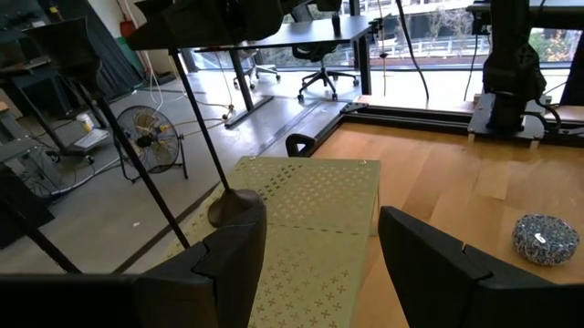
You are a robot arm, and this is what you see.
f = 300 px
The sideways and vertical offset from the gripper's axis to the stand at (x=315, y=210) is 13 mm to the right and 110 mm down.
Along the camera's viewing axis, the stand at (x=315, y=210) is 345 mm out.
